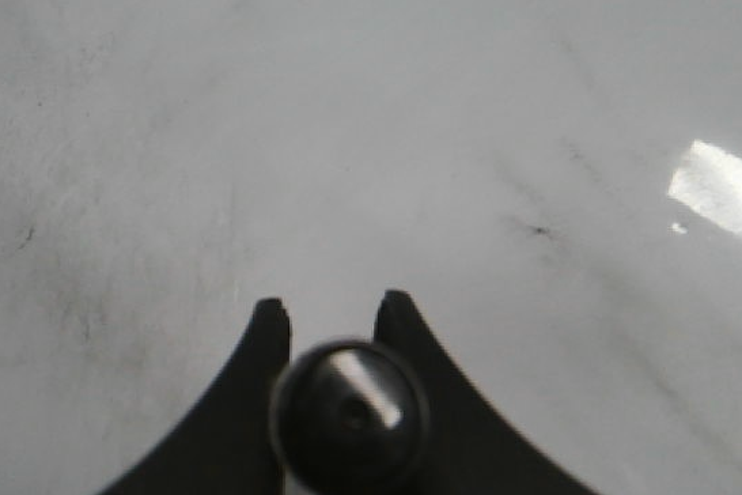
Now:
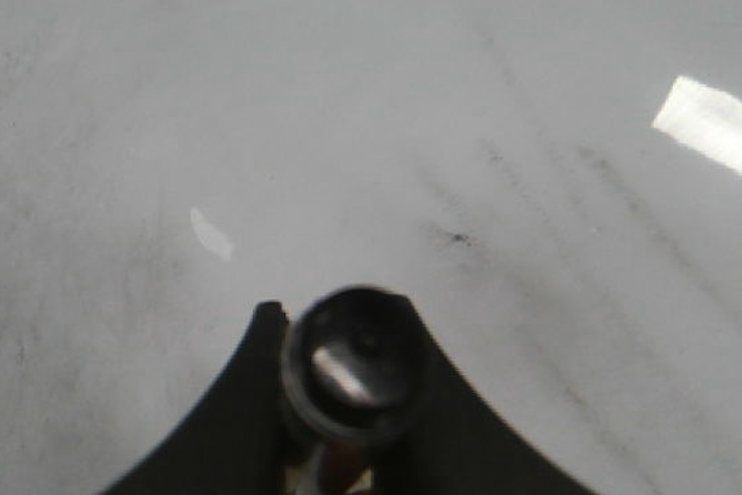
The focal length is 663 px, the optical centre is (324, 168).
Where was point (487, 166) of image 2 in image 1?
[569, 162]
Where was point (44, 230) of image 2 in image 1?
[114, 214]
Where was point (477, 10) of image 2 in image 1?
[557, 16]
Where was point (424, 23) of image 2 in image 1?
[504, 28]
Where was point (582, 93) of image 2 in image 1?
[664, 95]
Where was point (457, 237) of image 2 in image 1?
[538, 230]
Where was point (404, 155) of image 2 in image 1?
[484, 150]
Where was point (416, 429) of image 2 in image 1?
on the gripper
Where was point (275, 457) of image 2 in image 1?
on the gripper
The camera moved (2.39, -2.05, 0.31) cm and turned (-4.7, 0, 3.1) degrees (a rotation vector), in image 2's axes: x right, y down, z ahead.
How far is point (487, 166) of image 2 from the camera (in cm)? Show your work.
Match in image 1: (569, 162)
Lens distortion: small
Corrected for the turn = (569, 162) rotated by (4.7, 0, -3.1) degrees = (568, 94)
Shift in x = 568 - 487 = 81 px
Pixels from centre = 568 - 324 = 244 px
Depth = (focal length × move right - pixels from centre × move ahead) / shift = (663 × 2.39 - 244 × 0.31) / 81 = (1584.57 - 75.64) / 81 = 1508.93 / 81 = 18.6 cm
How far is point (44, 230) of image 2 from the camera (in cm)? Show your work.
Match in image 1: (114, 214)
Lens distortion: small
Corrected for the turn = (114, 214) rotated by (4.7, 0, -3.1) degrees = (116, 171)
Shift in x = 116 - 44 = 72 px
Pixels from centre = 116 - 324 = -208 px
Depth = (focal length × move right - pixels from centre × move ahead) / shift = (663 × 2.39 - (-208) × 0.31) / 72 = (1584.57 - (-64.48)) / 72 = 1649.05 / 72 = 22.9 cm
